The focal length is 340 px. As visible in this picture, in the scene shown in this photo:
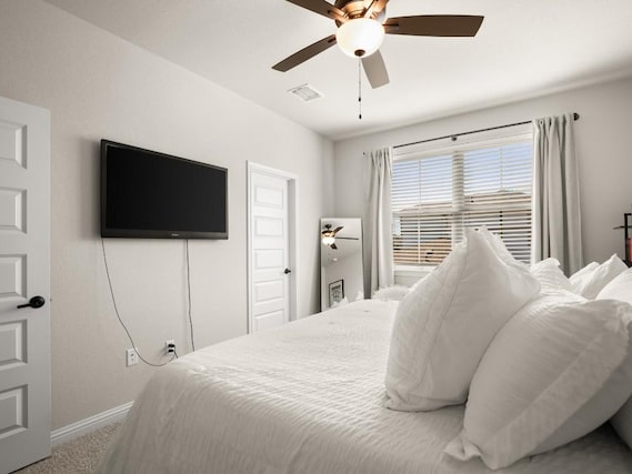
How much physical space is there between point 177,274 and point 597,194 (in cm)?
398

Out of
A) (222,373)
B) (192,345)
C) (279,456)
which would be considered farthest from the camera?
(192,345)

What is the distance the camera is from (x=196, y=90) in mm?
3078

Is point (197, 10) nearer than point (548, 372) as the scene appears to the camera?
No

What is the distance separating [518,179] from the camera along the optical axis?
12.7 feet

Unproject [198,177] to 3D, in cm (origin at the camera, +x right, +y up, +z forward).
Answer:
(-104, 53, 303)

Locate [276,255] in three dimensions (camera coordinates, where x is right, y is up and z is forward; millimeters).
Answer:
(-479, -224, 4085)

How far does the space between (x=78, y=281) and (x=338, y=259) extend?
2.98 m

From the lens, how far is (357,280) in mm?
4522

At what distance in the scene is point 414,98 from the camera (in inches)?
143

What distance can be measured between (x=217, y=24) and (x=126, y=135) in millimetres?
1040

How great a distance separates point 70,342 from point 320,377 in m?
1.88

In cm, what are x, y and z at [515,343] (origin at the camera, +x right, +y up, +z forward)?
(46, -25, 81)

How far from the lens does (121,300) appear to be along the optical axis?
2.50 meters

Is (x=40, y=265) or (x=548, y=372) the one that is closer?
(x=548, y=372)

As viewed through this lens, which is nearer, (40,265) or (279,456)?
(279,456)

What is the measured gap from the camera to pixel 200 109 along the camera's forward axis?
10.3 ft

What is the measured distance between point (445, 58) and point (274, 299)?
2940mm

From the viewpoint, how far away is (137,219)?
254cm

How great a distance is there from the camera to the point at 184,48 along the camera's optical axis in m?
2.67

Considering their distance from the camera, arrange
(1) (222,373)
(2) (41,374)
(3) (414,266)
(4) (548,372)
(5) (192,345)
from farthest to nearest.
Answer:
(3) (414,266) > (5) (192,345) > (2) (41,374) > (1) (222,373) > (4) (548,372)

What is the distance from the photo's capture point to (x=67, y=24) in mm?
2237

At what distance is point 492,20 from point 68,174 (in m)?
3.04
